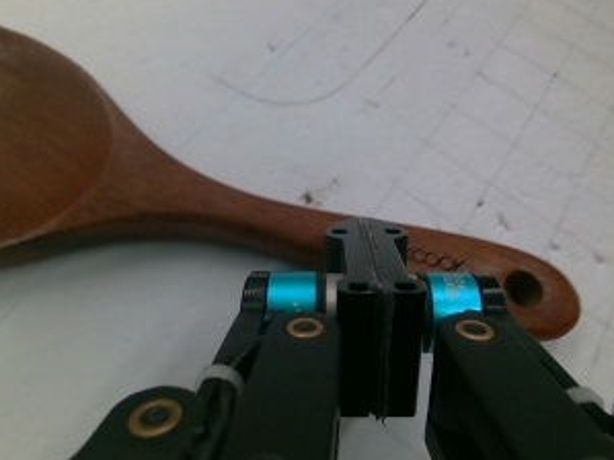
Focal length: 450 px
[INFO] camera-to-spot at (42, 294) distance: 11 cm
[INFO] farther from camera (the spot at (189, 136) vs the spot at (313, 350)): the spot at (189, 136)
[INFO] the spot at (54, 403) vs the spot at (278, 196) closest: the spot at (54, 403)
[INFO] distance the spot at (54, 403) to the spot at (270, 183): 8 cm
[INFO] depth of the spot at (270, 183): 13 cm
[INFO] the spot at (267, 132) depth from viewpoint: 14 cm
[INFO] the spot at (313, 350) to the spot at (267, 132) dist: 9 cm
